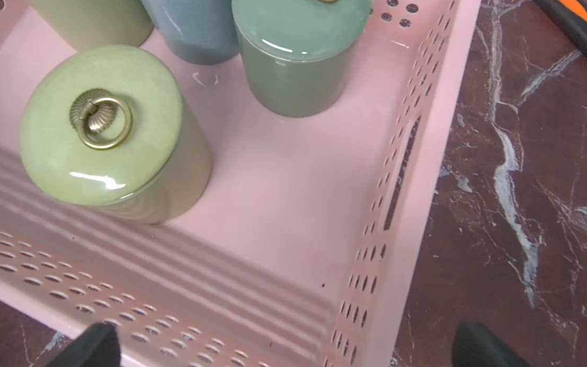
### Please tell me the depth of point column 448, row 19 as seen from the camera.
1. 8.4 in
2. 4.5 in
1

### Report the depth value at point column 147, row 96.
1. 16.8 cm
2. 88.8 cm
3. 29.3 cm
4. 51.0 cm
1

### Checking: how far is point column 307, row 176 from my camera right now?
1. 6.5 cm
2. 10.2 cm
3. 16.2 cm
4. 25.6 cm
4

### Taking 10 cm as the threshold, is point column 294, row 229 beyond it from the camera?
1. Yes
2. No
1

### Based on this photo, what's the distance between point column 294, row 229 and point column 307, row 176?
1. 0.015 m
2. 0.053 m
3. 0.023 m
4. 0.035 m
4

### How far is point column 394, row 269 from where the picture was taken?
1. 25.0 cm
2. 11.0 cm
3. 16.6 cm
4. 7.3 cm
3

